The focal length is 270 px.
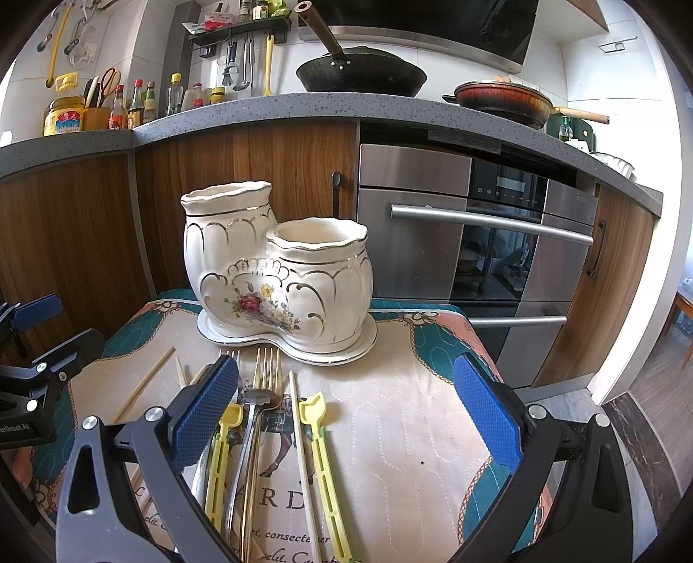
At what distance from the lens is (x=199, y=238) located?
18.5 centimetres

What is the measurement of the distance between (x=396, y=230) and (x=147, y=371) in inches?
16.68

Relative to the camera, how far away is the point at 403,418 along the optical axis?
7.09 inches

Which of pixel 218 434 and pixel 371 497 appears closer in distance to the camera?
pixel 371 497

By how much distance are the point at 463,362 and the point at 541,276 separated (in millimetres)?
555

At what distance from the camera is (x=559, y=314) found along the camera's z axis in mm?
525

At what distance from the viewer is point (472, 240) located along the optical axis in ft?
1.51

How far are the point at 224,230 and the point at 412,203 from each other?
340 mm

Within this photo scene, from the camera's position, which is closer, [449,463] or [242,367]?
[449,463]

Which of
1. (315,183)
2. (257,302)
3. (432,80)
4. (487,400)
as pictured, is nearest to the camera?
(487,400)

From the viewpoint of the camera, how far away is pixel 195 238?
0.612 feet

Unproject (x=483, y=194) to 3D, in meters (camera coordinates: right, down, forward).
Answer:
(0.256, -0.163, 0.420)

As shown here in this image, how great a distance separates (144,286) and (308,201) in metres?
0.42

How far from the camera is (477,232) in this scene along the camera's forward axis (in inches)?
17.79

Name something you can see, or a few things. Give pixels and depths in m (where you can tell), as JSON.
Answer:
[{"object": "floor", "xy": [650, 390]}, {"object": "steel oven", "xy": [477, 243], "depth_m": 0.462}]

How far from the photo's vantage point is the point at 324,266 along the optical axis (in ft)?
0.60

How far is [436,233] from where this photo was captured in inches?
17.91

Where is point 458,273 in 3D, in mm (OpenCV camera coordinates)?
(228, -22, 492)
